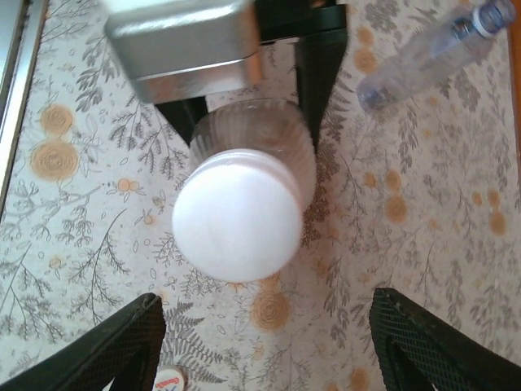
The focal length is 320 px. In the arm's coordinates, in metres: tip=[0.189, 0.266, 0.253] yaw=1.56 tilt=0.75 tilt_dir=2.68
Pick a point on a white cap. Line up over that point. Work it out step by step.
White cap: at (238, 217)
Going straight down, the gripper lands at: (176, 274)
Error right in the picture: about -0.012 m (as if seen from straight overhead; perspective puts the point's pixel right of the landing spot)
Error up in the picture: about 0.025 m
Picture right, in the arm's axes = (cos(yaw), sin(yaw)) = (cos(1.56), sin(1.56)) = (0.011, 1.000)
Picture up, in the arm's axes = (-sin(yaw), cos(yaw)) = (-1.000, 0.011)
Move = error right * picture right + error up * picture up = -0.012 * (0.011, 1.000) + 0.025 * (-1.000, 0.011) = (-0.025, -0.012) m
Target = tip + move = (0.189, 0.266) + (-0.025, -0.012) = (0.164, 0.254) m
Length of the move = sqrt((-0.025)^2 + (-0.012)^2) = 0.028 m
Lined up already (within 0.02 m)? 0.028 >= 0.02, so no
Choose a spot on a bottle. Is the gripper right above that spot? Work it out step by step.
Bottle: at (457, 41)
Going straight down, the gripper lands at: (176, 274)
Error right in the picture: about 0.234 m
Error up in the picture: about 0.215 m
Picture right, in the arm's axes = (cos(yaw), sin(yaw)) = (cos(1.56), sin(1.56)) = (0.011, 1.000)
Picture up, in the arm's axes = (-sin(yaw), cos(yaw)) = (-1.000, 0.011)
Move = error right * picture right + error up * picture up = 0.234 * (0.011, 1.000) + 0.215 * (-1.000, 0.011) = (-0.212, 0.236) m
Target = tip + move = (0.189, 0.266) + (-0.212, 0.236) = (-0.023, 0.502) m
Length of the move = sqrt((-0.212)^2 + 0.236^2) = 0.317 m
Lined up (within 0.02 m)? 0.317 >= 0.02, so no
